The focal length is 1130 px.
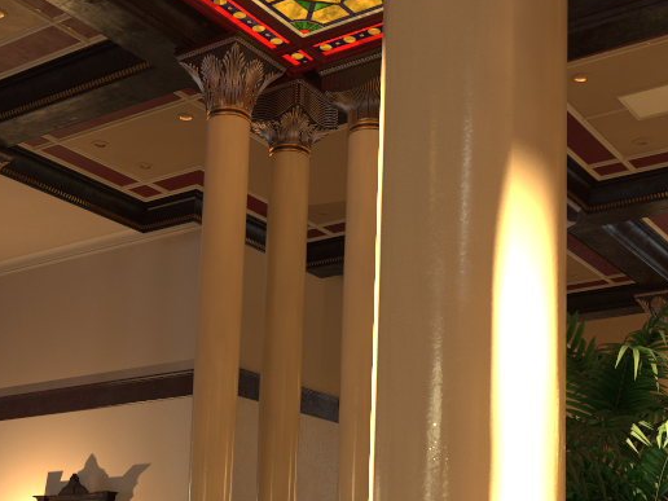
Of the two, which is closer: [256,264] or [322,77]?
[322,77]

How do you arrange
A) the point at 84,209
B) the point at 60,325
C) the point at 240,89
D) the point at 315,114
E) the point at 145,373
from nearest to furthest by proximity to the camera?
the point at 240,89 < the point at 315,114 < the point at 84,209 < the point at 145,373 < the point at 60,325

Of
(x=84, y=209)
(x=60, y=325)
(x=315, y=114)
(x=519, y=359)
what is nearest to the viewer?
(x=519, y=359)

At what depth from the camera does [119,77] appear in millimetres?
10127

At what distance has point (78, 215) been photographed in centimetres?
1449

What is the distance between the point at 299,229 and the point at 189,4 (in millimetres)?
1984

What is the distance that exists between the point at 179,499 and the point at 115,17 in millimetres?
6253

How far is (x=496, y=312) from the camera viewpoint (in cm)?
192

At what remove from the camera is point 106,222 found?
14697 mm

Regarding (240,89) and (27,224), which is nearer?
(240,89)

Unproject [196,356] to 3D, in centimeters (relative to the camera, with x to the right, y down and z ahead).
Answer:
(-106, 83, 881)

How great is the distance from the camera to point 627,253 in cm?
1407

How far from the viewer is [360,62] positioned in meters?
9.57

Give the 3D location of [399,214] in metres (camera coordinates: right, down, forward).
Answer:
(0.12, -0.06, 2.04)

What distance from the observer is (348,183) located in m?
9.49

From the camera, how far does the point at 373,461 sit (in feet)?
6.48

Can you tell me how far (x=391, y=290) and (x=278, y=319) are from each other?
7531mm

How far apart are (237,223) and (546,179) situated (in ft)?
23.5

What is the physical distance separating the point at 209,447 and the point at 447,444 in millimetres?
6828

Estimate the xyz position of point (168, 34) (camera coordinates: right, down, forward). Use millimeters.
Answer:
(-1332, -1676, 9424)

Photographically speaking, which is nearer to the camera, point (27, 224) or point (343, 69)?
point (343, 69)

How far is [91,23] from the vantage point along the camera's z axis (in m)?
9.24

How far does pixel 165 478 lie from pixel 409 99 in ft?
39.2
